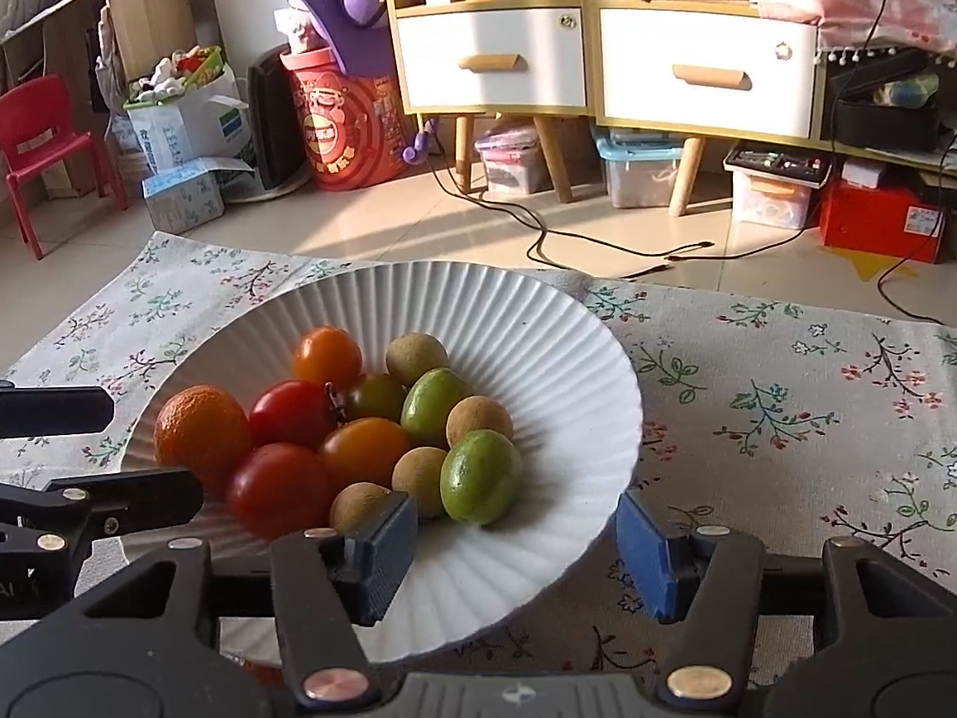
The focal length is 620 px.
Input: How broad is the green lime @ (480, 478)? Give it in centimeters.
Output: Approx. 2.7 cm
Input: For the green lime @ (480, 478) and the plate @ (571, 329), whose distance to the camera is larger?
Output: The plate
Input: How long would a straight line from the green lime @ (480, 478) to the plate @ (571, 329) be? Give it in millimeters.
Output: Approx. 87 mm
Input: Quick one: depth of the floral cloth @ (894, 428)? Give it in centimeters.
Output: Approx. 23.6 cm
